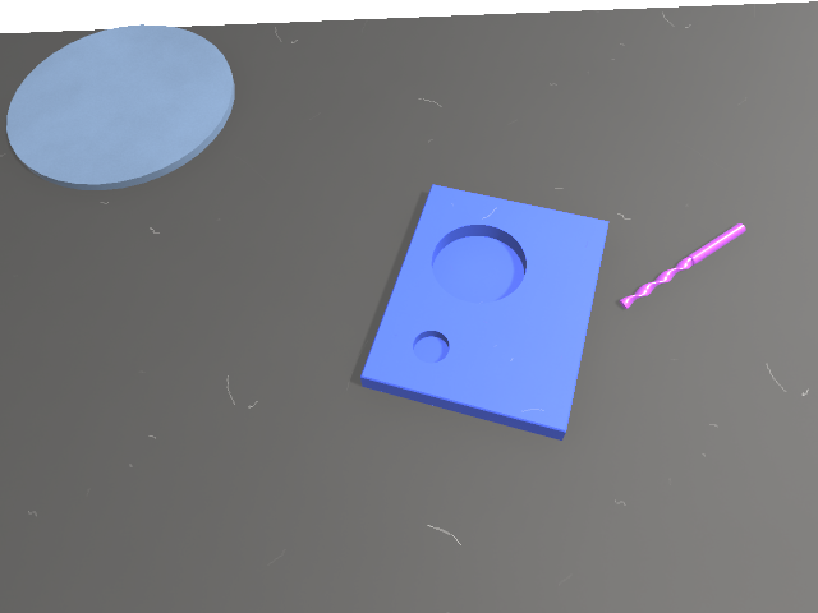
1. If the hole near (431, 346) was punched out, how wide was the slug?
1.3cm
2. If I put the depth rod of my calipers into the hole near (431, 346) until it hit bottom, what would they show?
0.5cm
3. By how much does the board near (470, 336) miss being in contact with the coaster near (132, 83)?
10.4cm
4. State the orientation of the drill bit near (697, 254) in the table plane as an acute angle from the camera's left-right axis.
33°
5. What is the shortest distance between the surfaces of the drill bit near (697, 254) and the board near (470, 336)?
1.0cm
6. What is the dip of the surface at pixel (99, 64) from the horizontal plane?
0°
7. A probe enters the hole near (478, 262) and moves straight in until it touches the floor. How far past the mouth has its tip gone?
0.8cm
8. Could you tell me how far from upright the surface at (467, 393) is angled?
90°
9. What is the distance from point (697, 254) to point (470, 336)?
9.6cm
